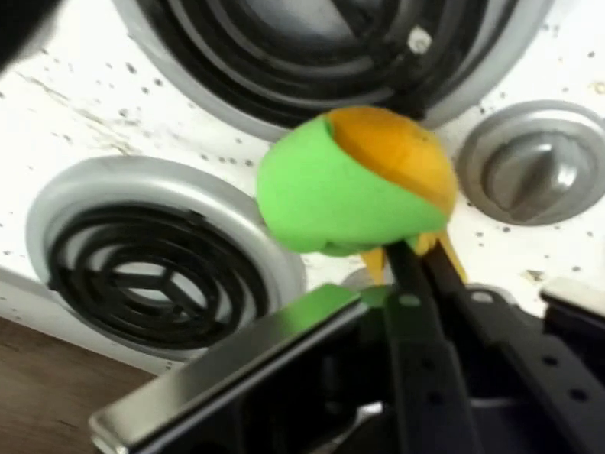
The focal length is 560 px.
Quick one: depth of the spot at column 192, row 251?
[A] 11.0 cm
[B] 23.6 cm
[B] 23.6 cm
depth from camera for the spot at column 131, row 225
[A] 39.3 cm
[B] 23.7 cm
[C] 65.3 cm
[D] 14.3 cm
[B] 23.7 cm
How do the spot at column 299, row 91 and the spot at column 363, row 304 compare, which is closer to the camera?
[A] the spot at column 363, row 304
[B] the spot at column 299, row 91
[A] the spot at column 363, row 304
distance camera the spot at column 68, row 115
[A] 14.8 cm
[B] 21.8 cm
[C] 10.0 cm
[B] 21.8 cm
Which object has the greater depth, the spot at column 53, row 121 or the spot at column 118, row 355?
[A] the spot at column 118, row 355
[B] the spot at column 53, row 121
[A] the spot at column 118, row 355
How far do you reckon the spot at column 131, row 225 is from the spot at column 192, row 251?
[A] 1.4 cm
[B] 2.8 cm
[B] 2.8 cm
